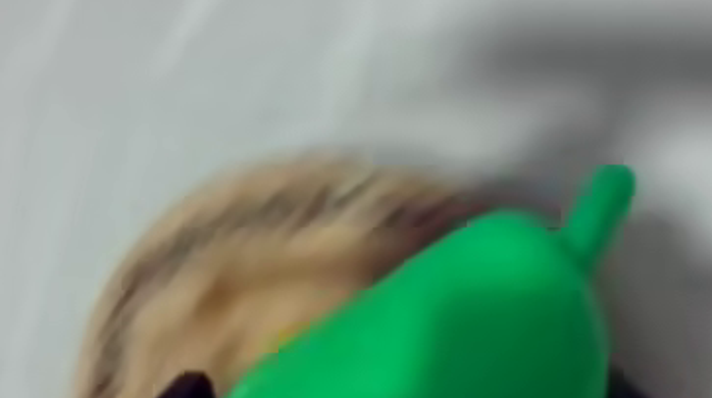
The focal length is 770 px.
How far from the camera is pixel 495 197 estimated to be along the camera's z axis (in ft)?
1.094

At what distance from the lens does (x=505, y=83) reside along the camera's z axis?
0.335 metres

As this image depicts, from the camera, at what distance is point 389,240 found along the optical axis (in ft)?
1.120

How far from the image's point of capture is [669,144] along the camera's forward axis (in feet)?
1.004

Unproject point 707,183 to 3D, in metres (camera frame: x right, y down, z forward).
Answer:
(0.148, -0.007, 0.299)

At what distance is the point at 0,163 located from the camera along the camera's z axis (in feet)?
1.495

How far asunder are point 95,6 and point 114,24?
22 mm

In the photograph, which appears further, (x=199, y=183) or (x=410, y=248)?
(x=199, y=183)

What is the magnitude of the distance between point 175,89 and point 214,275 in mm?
104

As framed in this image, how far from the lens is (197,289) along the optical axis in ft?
1.262

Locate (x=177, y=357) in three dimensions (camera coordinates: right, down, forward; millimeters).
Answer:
(-95, 83, 390)

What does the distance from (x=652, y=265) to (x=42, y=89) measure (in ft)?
1.193

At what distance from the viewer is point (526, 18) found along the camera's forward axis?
13.09 inches

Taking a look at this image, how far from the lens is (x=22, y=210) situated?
0.446 metres

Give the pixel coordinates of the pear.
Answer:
[432,373]

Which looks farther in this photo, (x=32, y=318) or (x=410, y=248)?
(x=32, y=318)

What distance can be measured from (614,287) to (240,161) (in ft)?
0.632

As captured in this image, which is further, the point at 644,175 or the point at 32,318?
the point at 32,318
